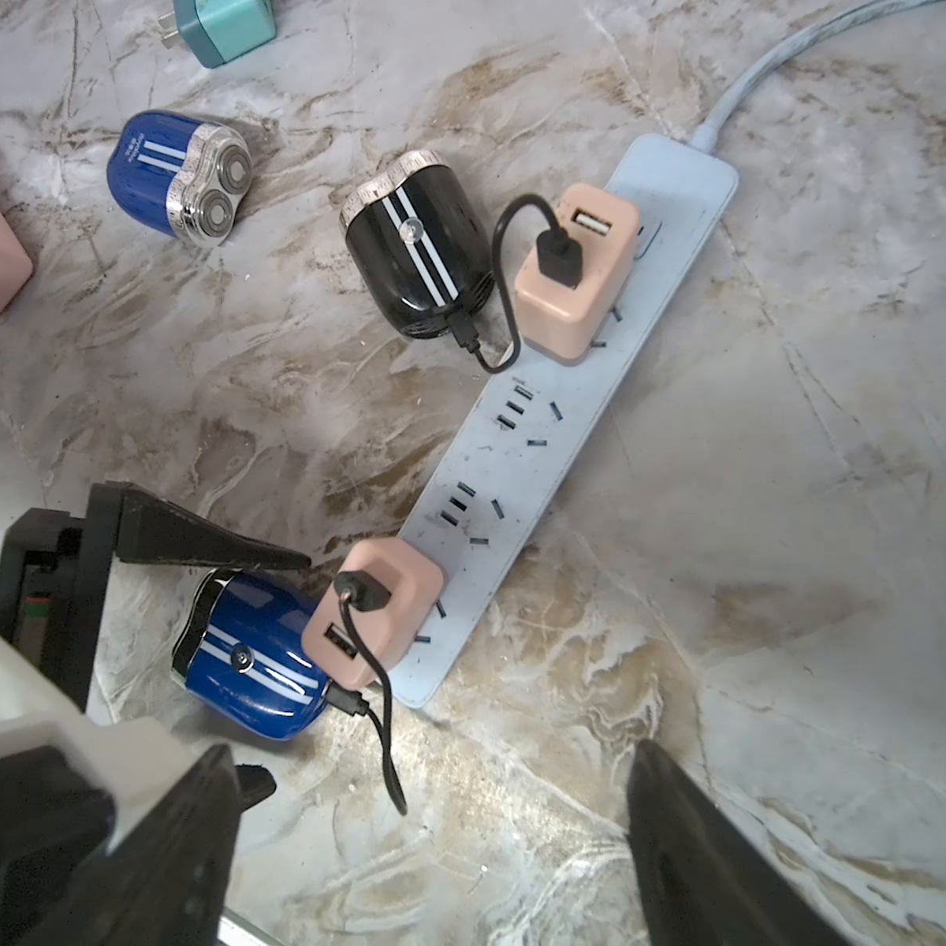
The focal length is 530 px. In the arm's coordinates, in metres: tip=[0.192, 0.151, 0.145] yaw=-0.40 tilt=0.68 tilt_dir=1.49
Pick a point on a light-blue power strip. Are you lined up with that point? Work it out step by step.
Light-blue power strip: at (573, 392)
Going straight down, the gripper lands at: (515, 658)
Offset right in the image ≈ 0.028 m
Offset up in the image ≈ 0.096 m
Image right, in the arm's axes = (cos(yaw), sin(yaw)) = (cos(-0.40), sin(-0.40)) = (0.921, -0.389)
Image up, in the arm's axes = (-sin(yaw), cos(yaw)) = (0.389, 0.921)
Move = offset right × image right + offset up × image up = 0.028 × (0.921, -0.389) + 0.096 × (0.389, 0.921) = (0.063, 0.078) m
New position = tip + move = (0.192, 0.151) + (0.063, 0.078) = (0.255, 0.229) m
Length of the move = √(0.063² + 0.078²) = 0.100 m
Lined up (within 0.02 m)? 0.100 ≥ 0.02, so no
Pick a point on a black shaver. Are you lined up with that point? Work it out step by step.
Black shaver: at (419, 246)
Going straight down, the gripper lands at: (515, 658)
Offset right in the image ≈ -0.032 m
Offset up in the image ≈ 0.157 m
Image right, in the arm's axes = (cos(yaw), sin(yaw)) = (cos(-0.40), sin(-0.40)) = (0.921, -0.389)
Image up, in the arm's axes = (-sin(yaw), cos(yaw)) = (0.389, 0.921)
Move = offset right × image right + offset up × image up = -0.032 × (0.921, -0.389) + 0.157 × (0.389, 0.921) = (0.032, 0.157) m
New position = tip + move = (0.192, 0.151) + (0.032, 0.157) = (0.224, 0.308) m
Length of the move = √(0.032² + 0.157²) = 0.160 m
Lined up (within 0.02 m)? 0.160 ≥ 0.02, so no
